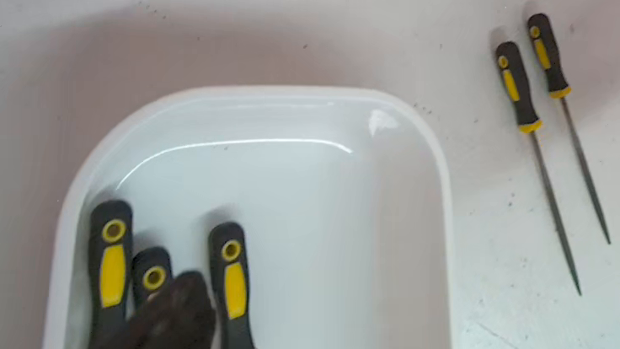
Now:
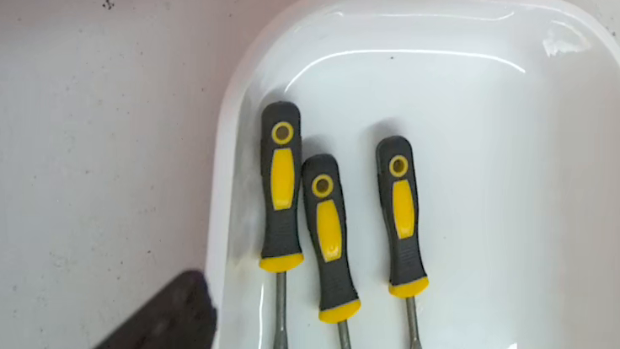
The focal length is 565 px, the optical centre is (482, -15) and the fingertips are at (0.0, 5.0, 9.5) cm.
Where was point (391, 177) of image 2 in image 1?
[223, 261]
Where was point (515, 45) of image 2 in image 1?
[342, 128]
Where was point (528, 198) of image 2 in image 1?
[353, 266]
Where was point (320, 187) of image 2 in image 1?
[151, 279]
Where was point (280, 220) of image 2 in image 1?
[108, 316]
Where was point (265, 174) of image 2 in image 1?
[94, 272]
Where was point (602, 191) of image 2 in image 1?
[417, 252]
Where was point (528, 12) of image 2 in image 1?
[353, 103]
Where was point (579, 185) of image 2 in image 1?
[398, 249]
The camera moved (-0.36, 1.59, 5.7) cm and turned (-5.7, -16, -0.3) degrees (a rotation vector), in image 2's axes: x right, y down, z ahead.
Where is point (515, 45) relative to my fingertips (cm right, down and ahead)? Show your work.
Match in image 1: (342, 128)
Lens distortion: small, but non-square pixels can throw off triangulation
Depth ≈ 28.0 cm
Right of the camera ≈ 1.6 cm
Down from the camera ≈ 2.8 cm
Offset = (right, down, depth) − fingertips = (1.6, 2.8, 28.0) − (0.0, 5.0, 9.5) = (1.6, -2.2, 18.5) cm
Is that point where the fingertips would close? no
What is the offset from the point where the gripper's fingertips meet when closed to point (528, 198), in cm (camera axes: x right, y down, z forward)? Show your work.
Match in image 1: (353, 266)
Lens distortion: small
Corrected for the turn = (353, 266) rotated by (5.7, 16, 0.3) degrees = (514, 193)
Parallax in x = 514 − 528 = -14 px
Pixels from centre = 514 − 482 = 32 px
Depth = (focal length × move right − pixels from centre × move ahead) / parallax = (565 × (-0.36) − 32 × 5.7) / (-14) = (-203.4 − 182.4) / (-14) = -385.8 / (-14) = 27.6 cm
Right of the camera ≈ 2.2 cm
Down from the camera ≈ 9.7 cm
Offset = (right, down, depth) − fingertips = (2.2, 9.7, 27.6) − (0.0, 5.0, 9.5) = (2.2, 4.7, 18.1) cm
Is that point where the fingertips would close? no
